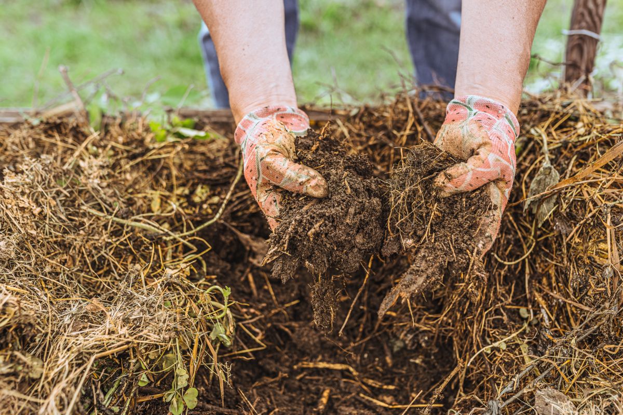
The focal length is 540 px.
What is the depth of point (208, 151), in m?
0.74
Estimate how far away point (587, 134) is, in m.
0.63
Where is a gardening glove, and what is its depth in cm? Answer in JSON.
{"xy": [481, 155], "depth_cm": 52.7}
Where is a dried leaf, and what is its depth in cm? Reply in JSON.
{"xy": [540, 187], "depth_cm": 60.4}
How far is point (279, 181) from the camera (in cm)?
53.9
